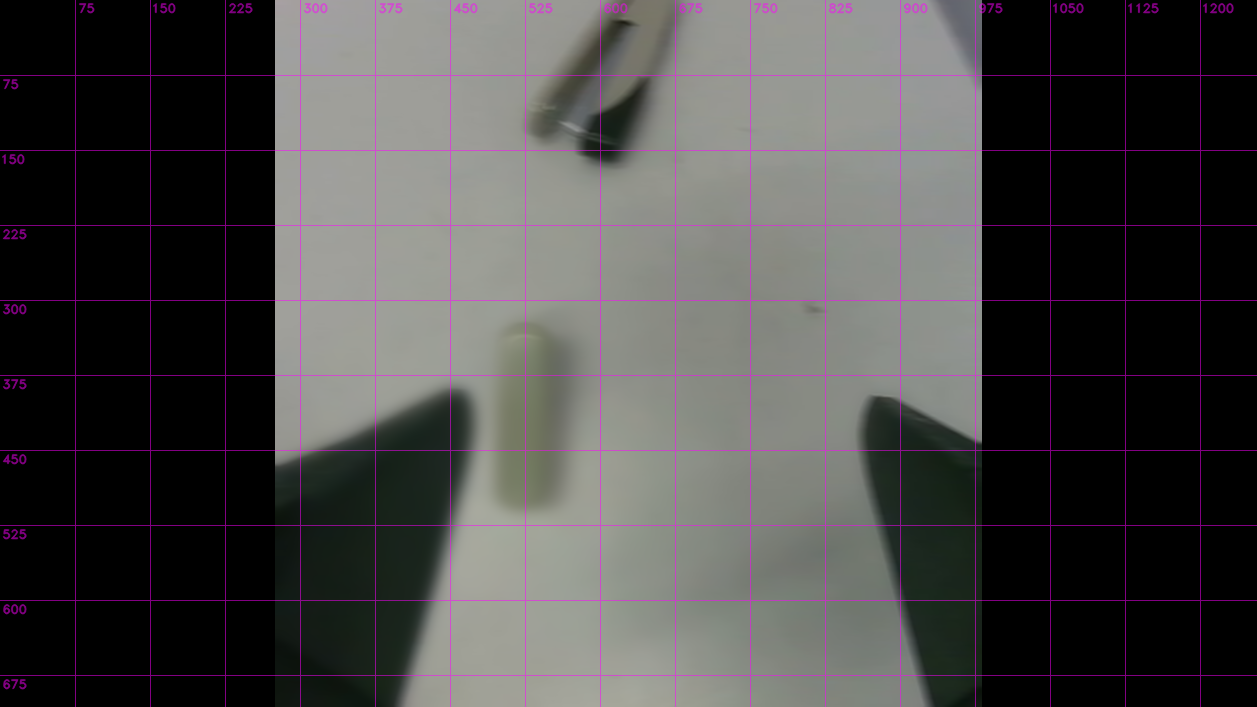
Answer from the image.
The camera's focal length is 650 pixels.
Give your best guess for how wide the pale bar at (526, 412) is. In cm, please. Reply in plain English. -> Around 3.2 cm across.
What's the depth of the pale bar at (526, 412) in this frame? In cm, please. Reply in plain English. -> The camera is 36.0 cm from the pale bar at (526, 412).
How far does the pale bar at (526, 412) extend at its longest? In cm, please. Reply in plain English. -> I'd put the pale bar at (526, 412) at 10.3 cm.
